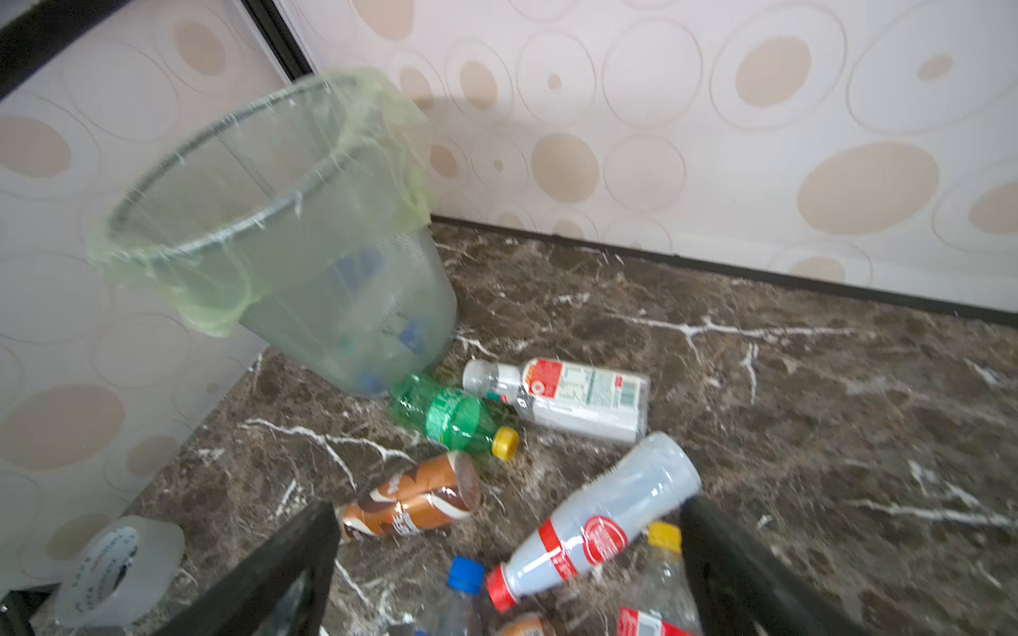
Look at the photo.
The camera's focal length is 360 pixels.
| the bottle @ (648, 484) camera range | 12.0 in |
